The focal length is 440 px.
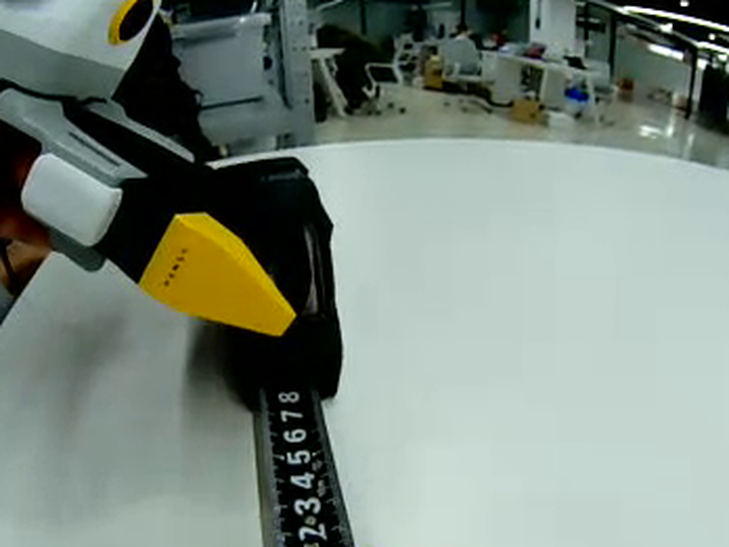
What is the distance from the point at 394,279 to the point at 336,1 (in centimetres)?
571.3

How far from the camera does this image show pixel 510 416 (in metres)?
0.177

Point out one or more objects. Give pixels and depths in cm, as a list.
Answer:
- numbered steel blade (296, 466): 13.8 cm

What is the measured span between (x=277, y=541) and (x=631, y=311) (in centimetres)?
24.2

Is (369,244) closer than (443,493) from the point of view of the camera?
No

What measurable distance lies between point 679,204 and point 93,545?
586 mm

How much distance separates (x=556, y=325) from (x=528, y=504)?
0.380 ft

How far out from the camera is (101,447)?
160mm

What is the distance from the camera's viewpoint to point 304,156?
0.526 meters

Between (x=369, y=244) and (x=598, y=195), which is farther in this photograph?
(x=598, y=195)

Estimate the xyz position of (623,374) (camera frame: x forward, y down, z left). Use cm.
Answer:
(19.5, 4.6, -13.3)

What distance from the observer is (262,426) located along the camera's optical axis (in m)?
0.155

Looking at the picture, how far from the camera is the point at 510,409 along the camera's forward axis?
0.180m

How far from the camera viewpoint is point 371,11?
193.25 inches

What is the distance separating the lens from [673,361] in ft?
0.661

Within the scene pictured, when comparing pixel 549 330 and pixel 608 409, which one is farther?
pixel 549 330

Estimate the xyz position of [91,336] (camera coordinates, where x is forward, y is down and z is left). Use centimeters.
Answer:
(23.0, 3.4, 16.5)

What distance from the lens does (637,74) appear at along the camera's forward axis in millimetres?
4491
